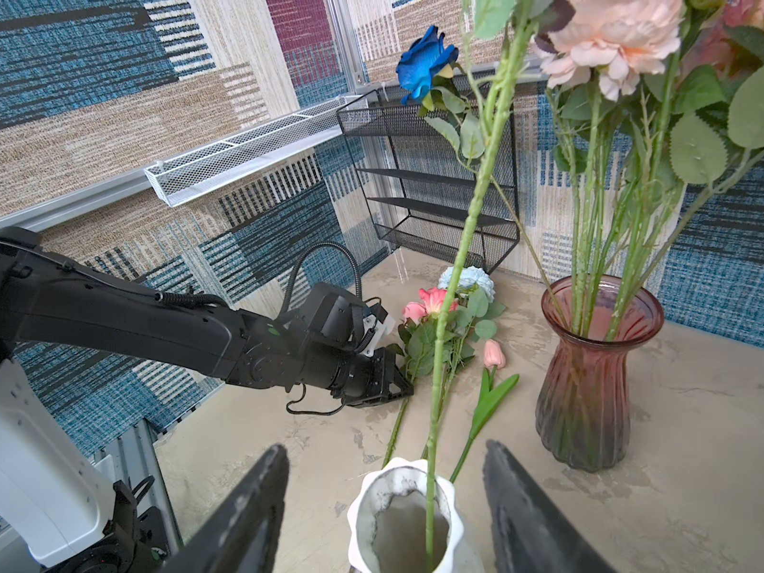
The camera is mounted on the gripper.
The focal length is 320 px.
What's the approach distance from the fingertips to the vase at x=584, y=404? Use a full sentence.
The forward distance from the fingertips along the gripper's axis to the vase at x=584, y=404 is 20.3 cm.

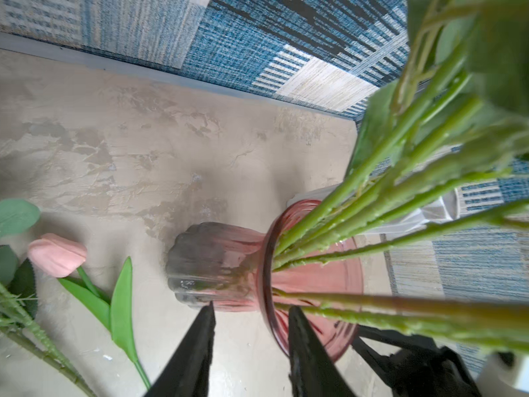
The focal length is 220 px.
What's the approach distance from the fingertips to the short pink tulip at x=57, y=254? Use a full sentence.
The forward distance from the fingertips along the gripper's axis to the short pink tulip at x=57, y=254 is 9.9 cm.

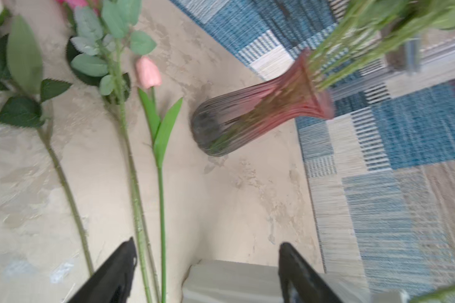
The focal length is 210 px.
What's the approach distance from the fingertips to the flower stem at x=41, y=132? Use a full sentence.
The forward distance from the fingertips along the gripper's axis to the flower stem at x=41, y=132 is 13.7 cm.

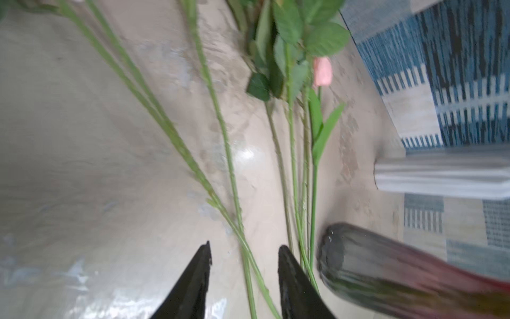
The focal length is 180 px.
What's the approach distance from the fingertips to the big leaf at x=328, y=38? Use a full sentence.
The forward distance from the fingertips along the gripper's axis to the big leaf at x=328, y=38 is 16.9 cm.

